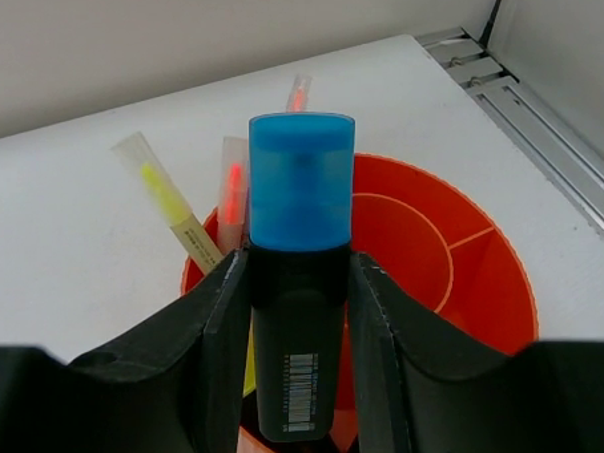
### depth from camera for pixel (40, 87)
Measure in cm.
Somewhere near 35.7 cm.

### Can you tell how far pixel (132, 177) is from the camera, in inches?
Pixel (132, 177) sits about 14.1 in away.

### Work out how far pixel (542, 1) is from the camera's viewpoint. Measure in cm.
It's about 46.6 cm away.

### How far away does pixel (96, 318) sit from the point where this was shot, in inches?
The camera is 11.9 in from pixel (96, 318).

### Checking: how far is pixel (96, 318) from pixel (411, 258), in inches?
Straight line: 7.3 in.

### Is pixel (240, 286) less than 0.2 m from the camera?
yep

